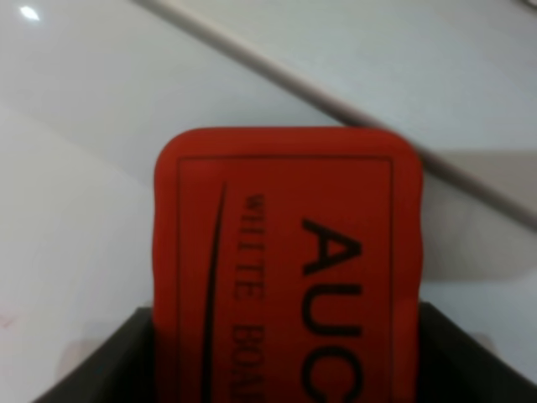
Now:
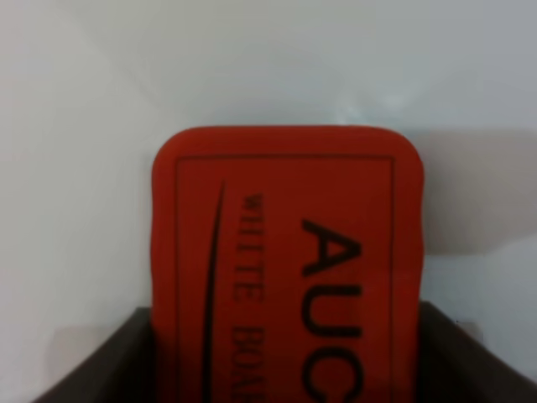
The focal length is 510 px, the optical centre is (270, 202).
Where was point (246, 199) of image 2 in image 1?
moved
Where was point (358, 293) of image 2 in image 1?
moved
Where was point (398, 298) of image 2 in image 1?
moved
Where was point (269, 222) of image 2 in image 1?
moved
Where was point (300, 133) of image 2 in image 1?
moved
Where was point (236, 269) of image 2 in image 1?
moved
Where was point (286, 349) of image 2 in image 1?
moved
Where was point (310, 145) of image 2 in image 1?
moved
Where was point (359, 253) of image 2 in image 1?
moved
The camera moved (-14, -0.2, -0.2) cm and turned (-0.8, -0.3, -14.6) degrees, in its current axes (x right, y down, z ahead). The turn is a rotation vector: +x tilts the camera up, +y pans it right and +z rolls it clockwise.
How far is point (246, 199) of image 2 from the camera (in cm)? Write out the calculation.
Match in image 1: it moved, so can't triangulate
Depth by eye ~ 10.3 cm
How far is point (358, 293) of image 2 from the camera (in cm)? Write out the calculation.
Match in image 1: it moved, so can't triangulate
Depth by eye ~ 10.3 cm
